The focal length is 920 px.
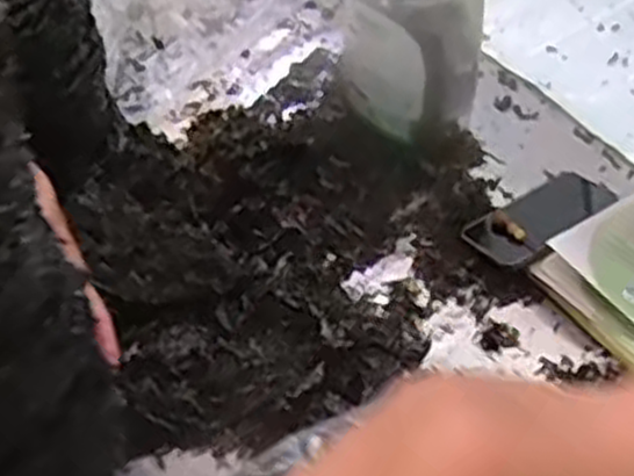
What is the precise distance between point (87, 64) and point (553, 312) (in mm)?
492

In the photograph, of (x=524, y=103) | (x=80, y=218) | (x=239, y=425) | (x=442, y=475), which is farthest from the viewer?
(x=524, y=103)

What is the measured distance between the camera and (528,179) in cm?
97.5

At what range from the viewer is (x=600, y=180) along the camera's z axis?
3.161 feet

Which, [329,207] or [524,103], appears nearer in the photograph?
[329,207]

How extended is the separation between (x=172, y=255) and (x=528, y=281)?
0.330 metres

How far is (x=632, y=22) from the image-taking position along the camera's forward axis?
1130 millimetres

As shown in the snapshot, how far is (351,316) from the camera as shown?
0.844 meters

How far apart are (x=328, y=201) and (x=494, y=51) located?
0.328 m

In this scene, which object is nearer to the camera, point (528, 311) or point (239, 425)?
point (239, 425)

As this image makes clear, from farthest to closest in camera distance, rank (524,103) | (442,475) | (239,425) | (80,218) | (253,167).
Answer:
(524,103) → (253,167) → (80,218) → (239,425) → (442,475)

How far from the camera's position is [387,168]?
96.9 cm

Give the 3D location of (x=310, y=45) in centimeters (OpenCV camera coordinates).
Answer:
(-0.7, -23.5, 114.1)

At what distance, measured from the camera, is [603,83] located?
106.2cm

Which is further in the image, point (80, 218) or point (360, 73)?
point (360, 73)

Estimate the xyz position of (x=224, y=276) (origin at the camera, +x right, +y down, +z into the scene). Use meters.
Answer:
(-0.082, 0.035, 0.839)

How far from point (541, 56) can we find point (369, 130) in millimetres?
264

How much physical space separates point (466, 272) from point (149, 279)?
0.966 feet

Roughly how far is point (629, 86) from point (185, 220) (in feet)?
1.800

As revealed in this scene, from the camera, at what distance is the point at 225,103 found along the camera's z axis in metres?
1.064

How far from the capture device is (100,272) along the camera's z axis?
0.829 metres

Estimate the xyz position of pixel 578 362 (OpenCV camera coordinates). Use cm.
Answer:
(23.5, 11.2, 81.2)

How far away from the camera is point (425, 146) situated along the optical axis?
0.985m
